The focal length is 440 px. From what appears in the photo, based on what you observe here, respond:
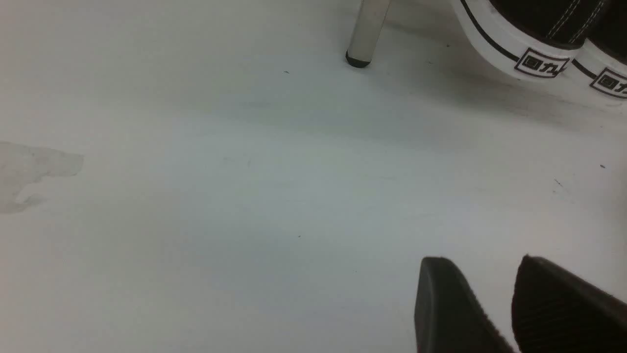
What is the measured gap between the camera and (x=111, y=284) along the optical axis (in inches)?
8.05

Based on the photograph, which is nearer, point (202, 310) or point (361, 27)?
point (202, 310)

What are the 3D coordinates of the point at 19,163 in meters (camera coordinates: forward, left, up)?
(0.237, 0.158, 0.010)

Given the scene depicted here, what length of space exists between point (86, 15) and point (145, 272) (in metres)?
0.23

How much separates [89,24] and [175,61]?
0.239 ft

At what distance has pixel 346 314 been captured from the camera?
22.0 centimetres

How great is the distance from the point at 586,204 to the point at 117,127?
1.063ft

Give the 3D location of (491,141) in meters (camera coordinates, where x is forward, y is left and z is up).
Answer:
(0.348, -0.137, 0.031)

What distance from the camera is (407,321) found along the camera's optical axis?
0.739 ft

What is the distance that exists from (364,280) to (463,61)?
11.02 inches

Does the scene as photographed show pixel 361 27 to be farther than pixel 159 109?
Yes

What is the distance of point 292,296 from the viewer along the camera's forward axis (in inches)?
8.67

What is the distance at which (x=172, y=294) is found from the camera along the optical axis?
207mm

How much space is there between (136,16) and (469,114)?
0.917 ft

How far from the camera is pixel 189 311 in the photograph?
0.20 metres

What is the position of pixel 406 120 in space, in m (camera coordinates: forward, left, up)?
(0.341, -0.070, 0.047)

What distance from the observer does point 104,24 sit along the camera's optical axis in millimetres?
335

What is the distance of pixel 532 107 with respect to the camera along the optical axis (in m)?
0.40

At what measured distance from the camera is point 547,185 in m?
0.33

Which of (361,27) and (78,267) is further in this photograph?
(361,27)

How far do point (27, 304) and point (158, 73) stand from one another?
0.583 ft

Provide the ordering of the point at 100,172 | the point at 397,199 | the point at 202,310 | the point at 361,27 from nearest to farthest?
1. the point at 202,310
2. the point at 100,172
3. the point at 397,199
4. the point at 361,27

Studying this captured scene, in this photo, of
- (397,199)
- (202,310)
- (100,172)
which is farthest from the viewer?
(397,199)
